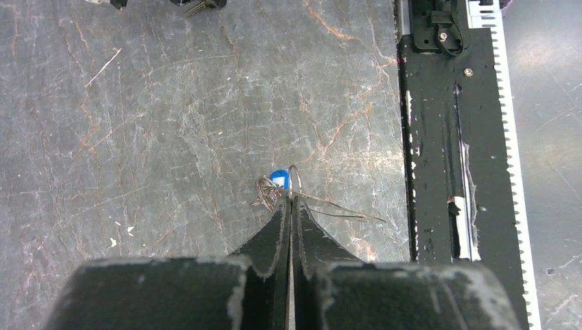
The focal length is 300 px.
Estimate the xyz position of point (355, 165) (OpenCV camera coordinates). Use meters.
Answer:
(0.072, -0.001, 0.357)

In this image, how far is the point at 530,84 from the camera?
1.194ft

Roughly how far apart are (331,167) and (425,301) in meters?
0.329

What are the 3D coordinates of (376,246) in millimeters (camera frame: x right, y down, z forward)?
(93, 92, 340)

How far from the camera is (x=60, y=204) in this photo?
0.364 m

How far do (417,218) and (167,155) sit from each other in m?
0.312

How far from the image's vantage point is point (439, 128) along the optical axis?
360mm

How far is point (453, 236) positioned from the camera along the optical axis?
0.337 metres

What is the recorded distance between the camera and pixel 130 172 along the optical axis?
0.367m

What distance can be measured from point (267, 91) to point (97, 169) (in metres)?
0.235

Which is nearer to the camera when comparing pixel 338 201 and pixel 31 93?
pixel 338 201

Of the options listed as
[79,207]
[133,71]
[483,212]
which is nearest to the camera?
[483,212]

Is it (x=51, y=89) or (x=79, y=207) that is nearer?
(x=79, y=207)

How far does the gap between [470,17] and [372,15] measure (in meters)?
0.127

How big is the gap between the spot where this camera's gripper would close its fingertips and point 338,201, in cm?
20.9

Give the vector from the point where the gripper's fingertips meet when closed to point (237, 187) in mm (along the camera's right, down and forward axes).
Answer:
(-68, 7, 209)

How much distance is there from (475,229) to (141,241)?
39.0 cm

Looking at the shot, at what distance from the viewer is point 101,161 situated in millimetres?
371

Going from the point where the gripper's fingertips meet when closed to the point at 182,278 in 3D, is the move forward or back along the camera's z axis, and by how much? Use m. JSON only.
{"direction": "back", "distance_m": 0.117}

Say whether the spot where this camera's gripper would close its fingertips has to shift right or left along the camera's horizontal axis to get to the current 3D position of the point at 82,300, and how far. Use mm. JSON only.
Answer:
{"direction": "left", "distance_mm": 20}

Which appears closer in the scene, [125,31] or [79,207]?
[79,207]

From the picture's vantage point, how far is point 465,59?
37.2 centimetres

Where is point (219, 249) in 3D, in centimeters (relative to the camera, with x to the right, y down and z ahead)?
(-8.9, 9.7, 34.7)

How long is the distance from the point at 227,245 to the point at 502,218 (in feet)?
1.040

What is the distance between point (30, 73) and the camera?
39.8cm

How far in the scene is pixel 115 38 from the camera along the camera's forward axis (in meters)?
0.402

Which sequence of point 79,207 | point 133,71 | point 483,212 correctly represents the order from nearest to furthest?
point 483,212, point 79,207, point 133,71
